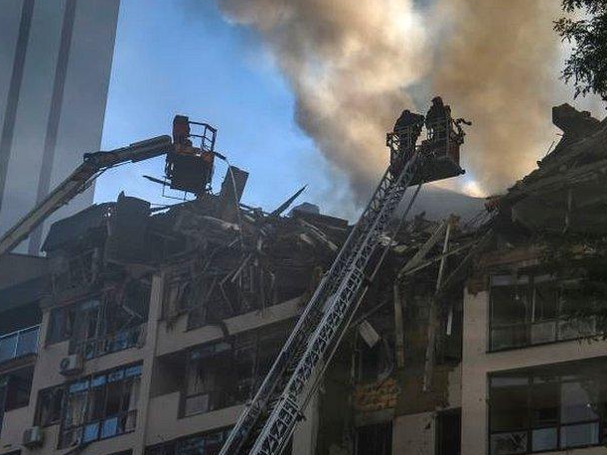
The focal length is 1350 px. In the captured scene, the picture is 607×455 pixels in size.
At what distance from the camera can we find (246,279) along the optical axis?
4072 cm

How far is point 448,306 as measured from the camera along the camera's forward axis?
35592mm

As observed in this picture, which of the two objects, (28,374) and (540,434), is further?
(28,374)

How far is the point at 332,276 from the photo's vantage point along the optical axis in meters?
35.2

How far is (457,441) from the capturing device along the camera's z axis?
33.9 metres

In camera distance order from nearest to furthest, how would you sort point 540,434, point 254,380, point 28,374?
point 540,434
point 254,380
point 28,374

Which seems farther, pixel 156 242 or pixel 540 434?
pixel 156 242

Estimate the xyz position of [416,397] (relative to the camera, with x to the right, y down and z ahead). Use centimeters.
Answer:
(295, 444, 3502)

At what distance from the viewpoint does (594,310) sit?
20729 millimetres

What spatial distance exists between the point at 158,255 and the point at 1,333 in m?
9.25

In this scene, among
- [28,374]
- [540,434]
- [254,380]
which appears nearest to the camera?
[540,434]

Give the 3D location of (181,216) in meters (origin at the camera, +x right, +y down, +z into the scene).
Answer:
(-3.88, -0.36, 42.71)

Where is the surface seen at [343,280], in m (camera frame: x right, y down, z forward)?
(1.02, 1.36, 34.49)

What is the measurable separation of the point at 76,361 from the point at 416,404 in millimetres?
13842

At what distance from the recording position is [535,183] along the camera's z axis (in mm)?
34520

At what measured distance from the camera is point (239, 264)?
4110 cm

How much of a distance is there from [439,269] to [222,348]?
8.20 meters

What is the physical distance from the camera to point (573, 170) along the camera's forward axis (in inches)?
1338

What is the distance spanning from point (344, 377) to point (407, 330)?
2.28 m

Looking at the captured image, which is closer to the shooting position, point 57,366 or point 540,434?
point 540,434

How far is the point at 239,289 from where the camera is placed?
41.1m

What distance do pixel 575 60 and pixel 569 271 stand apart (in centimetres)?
345

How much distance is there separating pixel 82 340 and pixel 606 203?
23515 mm
